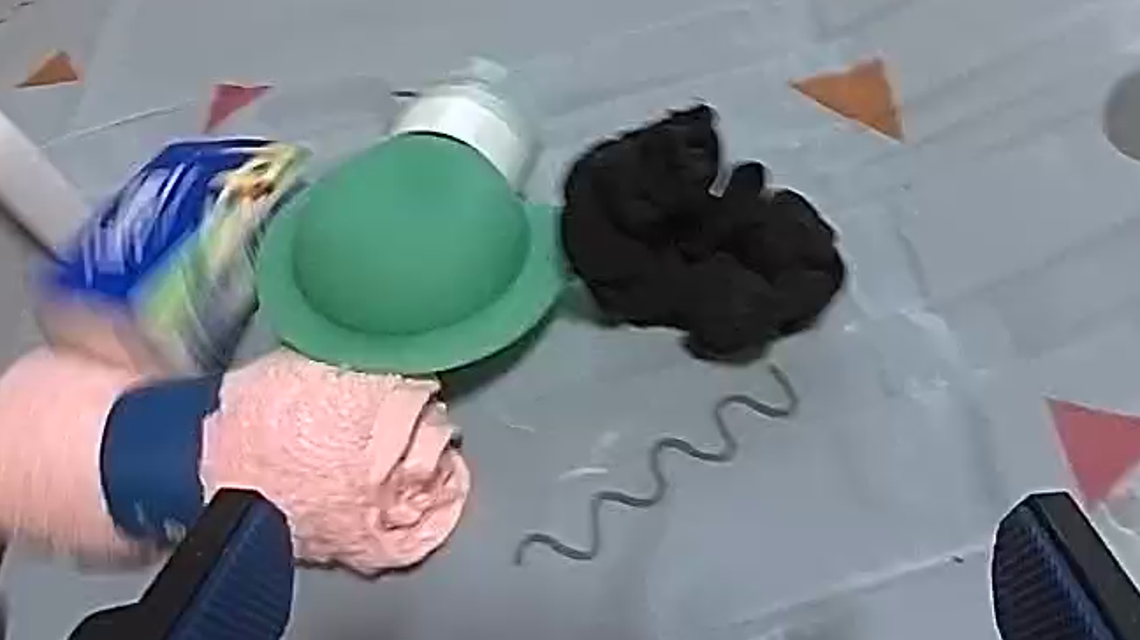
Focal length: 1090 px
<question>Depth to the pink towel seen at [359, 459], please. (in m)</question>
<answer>Its depth is about 0.22m.</answer>
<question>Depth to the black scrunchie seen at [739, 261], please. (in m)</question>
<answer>Its depth is about 0.24m.</answer>
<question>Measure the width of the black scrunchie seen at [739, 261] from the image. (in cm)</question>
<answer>Best guess: 6cm.</answer>
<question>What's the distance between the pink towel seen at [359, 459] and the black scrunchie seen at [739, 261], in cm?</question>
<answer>Best guess: 9cm.</answer>
